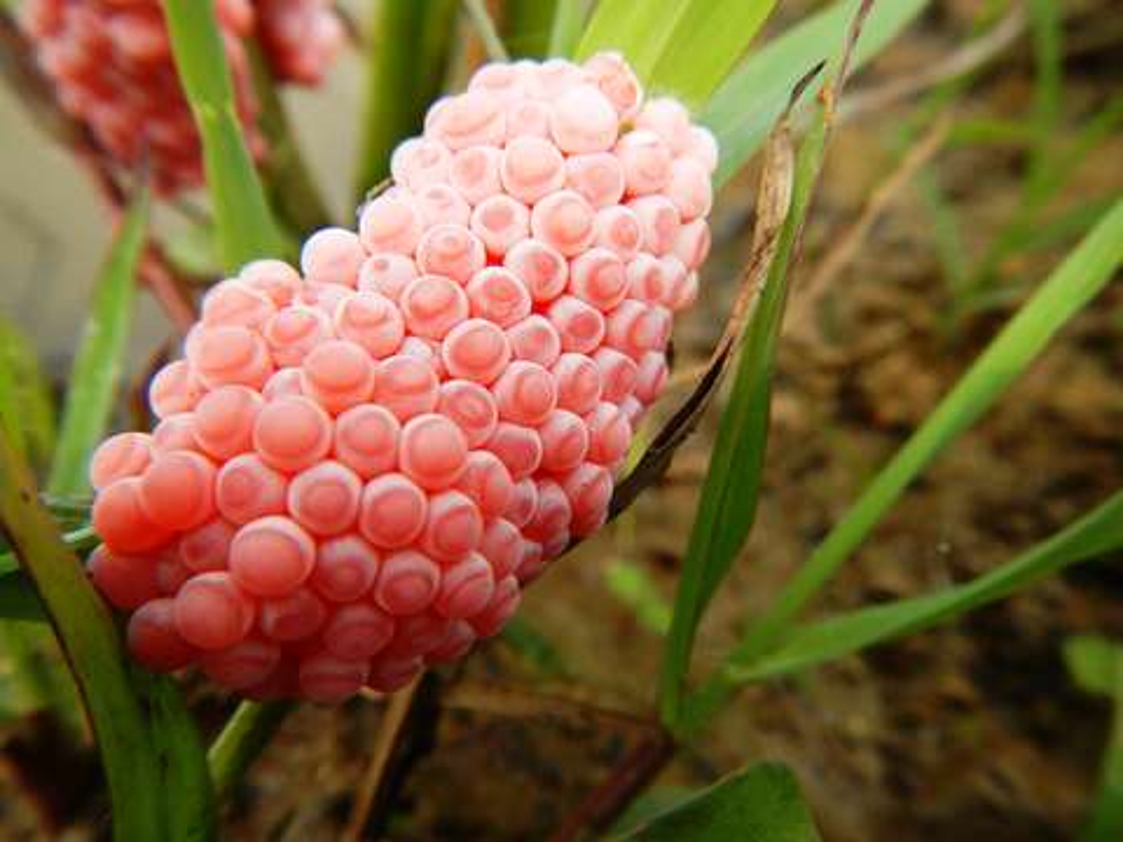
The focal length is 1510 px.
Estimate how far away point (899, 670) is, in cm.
9.6
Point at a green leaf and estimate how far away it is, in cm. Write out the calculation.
Pixel: (99, 356)
Edges: (64, 494), (143, 190)
Size in the image = √((143 - 64)² + (494 - 190)²) = 314 px
Actual size ≈ 1.7 cm
Distance = focal length × actual size / size in the image = 1510 × 1.7 / 314 = 8.2 cm
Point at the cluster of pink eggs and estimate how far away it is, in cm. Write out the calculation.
Pixel: (412, 396)
Edges: (160, 667), (679, 106)
Size in the image = √((679 - 160)² + (667 - 106)²) = 764 px
Actual size ≈ 2.7 cm
Distance = focal length × actual size / size in the image = 1510 × 2.7 / 764 = 5.3 cm
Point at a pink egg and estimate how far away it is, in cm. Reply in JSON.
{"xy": [272, 557], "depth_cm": 5.1}
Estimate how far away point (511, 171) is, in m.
0.056
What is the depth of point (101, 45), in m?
0.081
